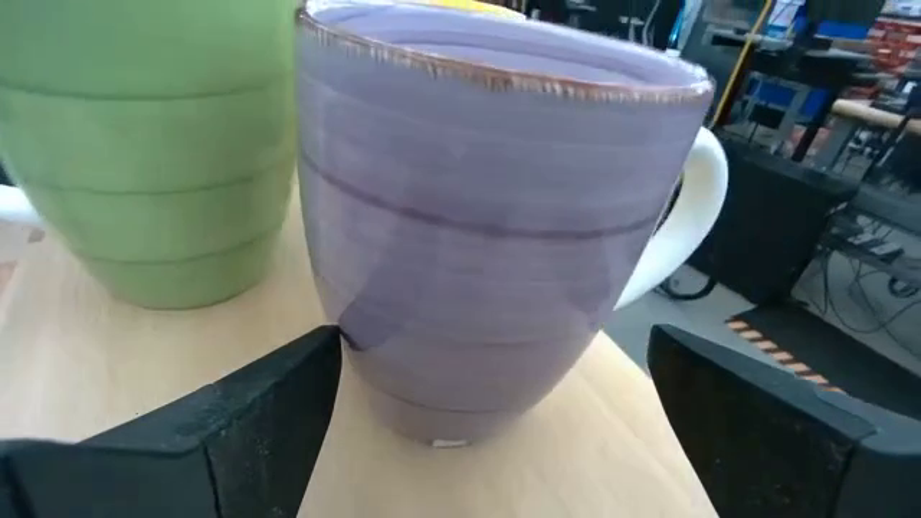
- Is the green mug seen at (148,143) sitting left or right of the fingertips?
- For the green mug seen at (148,143), it's left.
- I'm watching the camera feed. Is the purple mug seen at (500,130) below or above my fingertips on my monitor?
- The purple mug seen at (500,130) appears above the fingertips in the camera image.
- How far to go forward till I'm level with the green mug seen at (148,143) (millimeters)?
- About 34 millimeters.
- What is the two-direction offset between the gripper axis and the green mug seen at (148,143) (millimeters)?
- It's 95 millimeters to the left and 42 millimeters up in the gripper's frame.
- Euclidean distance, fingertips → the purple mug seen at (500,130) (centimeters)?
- Distance is 5.9 centimeters.
